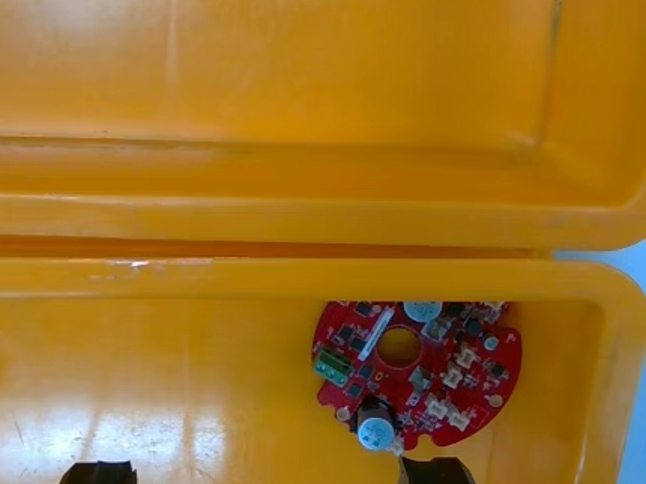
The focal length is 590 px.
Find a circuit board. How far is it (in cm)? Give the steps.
Position in the image: (458, 370)
Edge pixels: (322, 376), (517, 376)
Size in pixels = 517 - 322 = 195 px
Actual size ~ 8.6 cm
Distance = focal length * actual size / size in pixels = 590 * 8.6 / 195 = 26.0 cm
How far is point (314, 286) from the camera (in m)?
0.192
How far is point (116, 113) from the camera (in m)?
0.242
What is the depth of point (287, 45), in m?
0.235
